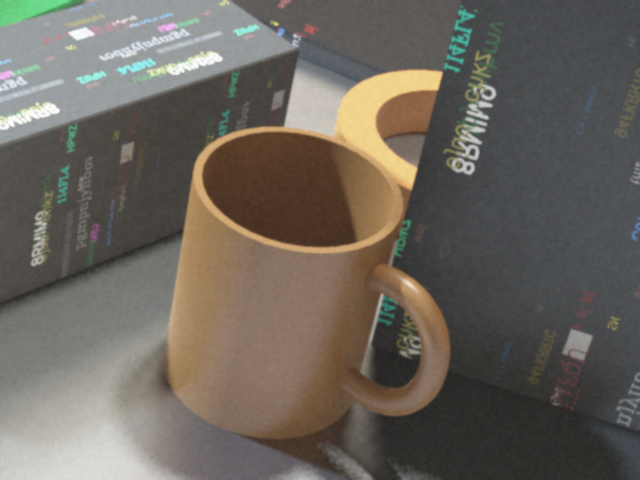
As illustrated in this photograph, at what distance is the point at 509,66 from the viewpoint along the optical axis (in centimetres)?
53.9

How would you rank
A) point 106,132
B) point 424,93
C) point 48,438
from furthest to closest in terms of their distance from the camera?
point 424,93 → point 106,132 → point 48,438

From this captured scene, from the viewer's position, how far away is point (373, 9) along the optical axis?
0.828 m

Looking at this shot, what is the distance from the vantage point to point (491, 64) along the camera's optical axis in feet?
1.774

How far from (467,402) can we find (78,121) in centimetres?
18.5

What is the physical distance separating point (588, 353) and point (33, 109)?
0.229 metres

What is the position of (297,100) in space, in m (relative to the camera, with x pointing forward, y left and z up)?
(0.762, 0.011, 0.068)

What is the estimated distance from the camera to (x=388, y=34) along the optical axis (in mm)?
809

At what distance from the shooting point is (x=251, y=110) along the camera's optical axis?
0.650m

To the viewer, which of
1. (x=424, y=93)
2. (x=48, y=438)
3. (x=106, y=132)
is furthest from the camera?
(x=424, y=93)

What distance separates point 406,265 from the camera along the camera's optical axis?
1.960 ft

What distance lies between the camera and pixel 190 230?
0.547 meters

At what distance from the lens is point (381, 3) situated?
2.740 feet

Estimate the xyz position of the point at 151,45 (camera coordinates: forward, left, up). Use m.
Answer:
(0.630, 0.068, 0.079)

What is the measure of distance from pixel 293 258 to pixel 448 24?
0.340 meters

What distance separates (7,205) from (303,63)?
252 mm

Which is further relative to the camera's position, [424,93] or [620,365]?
[424,93]

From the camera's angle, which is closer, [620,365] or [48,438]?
[48,438]

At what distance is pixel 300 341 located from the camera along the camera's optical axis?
0.545m

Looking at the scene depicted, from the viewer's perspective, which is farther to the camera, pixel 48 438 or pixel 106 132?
pixel 106 132

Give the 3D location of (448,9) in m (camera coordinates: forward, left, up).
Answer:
(0.844, -0.070, 0.125)

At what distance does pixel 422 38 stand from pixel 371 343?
0.242 metres

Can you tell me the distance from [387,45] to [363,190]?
23.7cm
